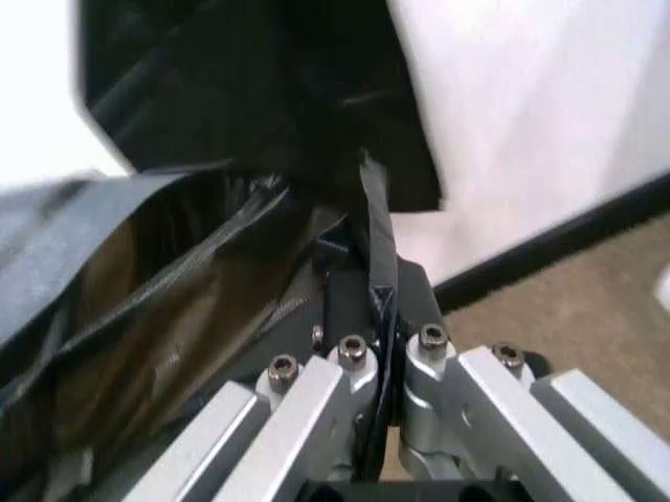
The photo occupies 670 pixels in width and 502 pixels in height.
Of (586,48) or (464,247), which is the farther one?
(464,247)

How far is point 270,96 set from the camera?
0.357 m

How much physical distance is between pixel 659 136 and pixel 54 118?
0.720 meters

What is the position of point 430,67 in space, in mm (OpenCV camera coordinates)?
(109, -154, 369)

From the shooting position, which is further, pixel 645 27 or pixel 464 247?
pixel 464 247

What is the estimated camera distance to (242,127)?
1.217 feet

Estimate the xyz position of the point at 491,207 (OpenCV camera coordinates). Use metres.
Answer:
(0.221, -0.049, 0.465)

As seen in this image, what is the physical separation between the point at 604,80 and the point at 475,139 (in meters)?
0.145

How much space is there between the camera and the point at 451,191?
1.475ft

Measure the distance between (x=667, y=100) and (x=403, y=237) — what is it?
32.9 cm

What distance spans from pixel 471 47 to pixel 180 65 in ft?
0.984

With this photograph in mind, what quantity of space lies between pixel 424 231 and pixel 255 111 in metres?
0.259

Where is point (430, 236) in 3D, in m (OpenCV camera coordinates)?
(0.143, -0.020, 0.486)

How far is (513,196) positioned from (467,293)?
5.14 inches

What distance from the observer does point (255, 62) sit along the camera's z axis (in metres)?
0.339

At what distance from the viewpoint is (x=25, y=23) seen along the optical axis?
1.086ft

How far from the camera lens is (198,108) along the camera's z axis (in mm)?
355

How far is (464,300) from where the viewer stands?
528 millimetres

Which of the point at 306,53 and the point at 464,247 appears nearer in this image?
the point at 306,53

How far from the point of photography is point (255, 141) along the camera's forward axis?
37.9 centimetres

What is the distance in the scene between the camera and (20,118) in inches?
14.83
